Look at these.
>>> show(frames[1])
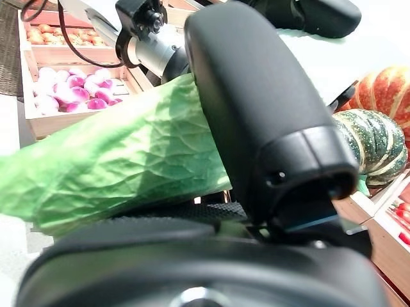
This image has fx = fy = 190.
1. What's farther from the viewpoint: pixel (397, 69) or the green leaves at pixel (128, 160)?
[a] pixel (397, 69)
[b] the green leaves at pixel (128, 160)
a
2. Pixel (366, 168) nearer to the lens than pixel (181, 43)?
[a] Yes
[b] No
b
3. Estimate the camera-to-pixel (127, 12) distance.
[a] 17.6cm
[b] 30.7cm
a
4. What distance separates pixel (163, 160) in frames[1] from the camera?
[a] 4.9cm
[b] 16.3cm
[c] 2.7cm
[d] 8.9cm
d
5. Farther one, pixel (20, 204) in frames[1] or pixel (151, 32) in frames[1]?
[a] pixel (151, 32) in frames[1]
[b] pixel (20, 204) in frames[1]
a
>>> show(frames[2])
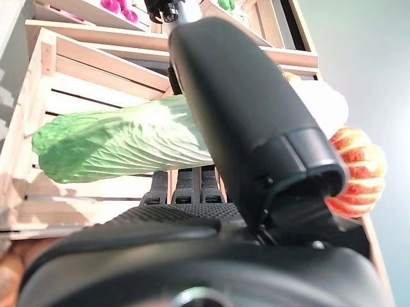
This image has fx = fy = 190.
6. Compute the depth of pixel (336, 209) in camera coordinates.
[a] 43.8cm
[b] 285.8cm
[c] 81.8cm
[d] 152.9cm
a
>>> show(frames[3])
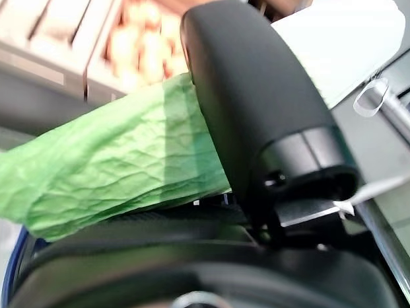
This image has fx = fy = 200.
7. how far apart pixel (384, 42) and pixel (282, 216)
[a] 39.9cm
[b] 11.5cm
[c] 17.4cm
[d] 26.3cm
c
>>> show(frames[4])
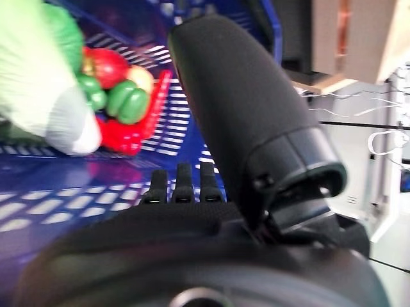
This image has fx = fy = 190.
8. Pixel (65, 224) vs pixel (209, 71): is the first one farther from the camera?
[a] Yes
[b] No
a
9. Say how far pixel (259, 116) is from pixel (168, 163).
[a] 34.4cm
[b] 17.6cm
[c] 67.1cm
a
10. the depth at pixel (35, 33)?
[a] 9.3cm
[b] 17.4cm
b
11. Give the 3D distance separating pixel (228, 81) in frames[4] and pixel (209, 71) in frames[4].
0.8cm
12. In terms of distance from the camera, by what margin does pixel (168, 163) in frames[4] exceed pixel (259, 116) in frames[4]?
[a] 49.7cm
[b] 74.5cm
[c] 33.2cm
c
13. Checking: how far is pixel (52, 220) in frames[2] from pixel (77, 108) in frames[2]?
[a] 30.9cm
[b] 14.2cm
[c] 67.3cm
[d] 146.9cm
a
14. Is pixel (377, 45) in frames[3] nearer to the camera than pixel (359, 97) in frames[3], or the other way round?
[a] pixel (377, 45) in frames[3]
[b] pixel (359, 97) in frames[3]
a
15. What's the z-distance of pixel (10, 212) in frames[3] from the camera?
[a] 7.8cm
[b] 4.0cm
a
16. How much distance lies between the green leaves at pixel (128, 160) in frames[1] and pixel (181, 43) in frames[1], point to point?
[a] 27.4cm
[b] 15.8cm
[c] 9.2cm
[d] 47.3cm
b
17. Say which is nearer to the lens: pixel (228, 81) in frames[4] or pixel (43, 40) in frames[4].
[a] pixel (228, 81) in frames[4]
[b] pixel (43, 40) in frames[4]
a
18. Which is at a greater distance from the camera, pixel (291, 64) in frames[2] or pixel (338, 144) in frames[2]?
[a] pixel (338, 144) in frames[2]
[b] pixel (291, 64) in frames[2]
b
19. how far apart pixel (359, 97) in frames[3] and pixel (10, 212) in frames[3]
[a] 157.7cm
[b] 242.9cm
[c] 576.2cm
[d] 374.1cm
a
